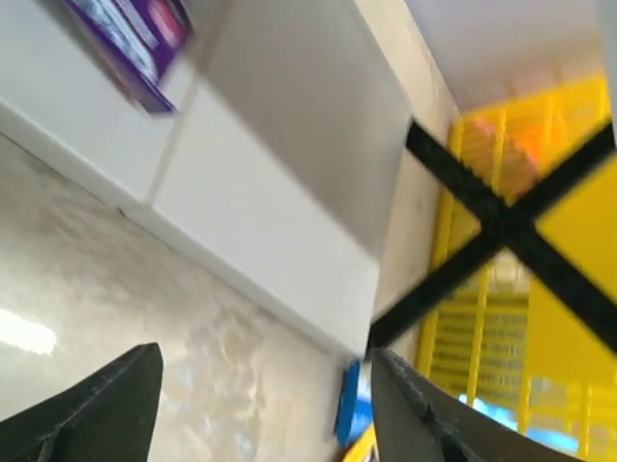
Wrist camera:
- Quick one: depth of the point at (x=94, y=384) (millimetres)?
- It's about 107 mm away.
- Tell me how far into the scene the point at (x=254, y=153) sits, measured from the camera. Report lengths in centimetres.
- Looks like 31.0 cm.
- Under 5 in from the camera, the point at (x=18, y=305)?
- no
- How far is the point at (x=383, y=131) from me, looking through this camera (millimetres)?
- 452 mm, roughly.
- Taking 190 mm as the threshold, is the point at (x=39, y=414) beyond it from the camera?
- no
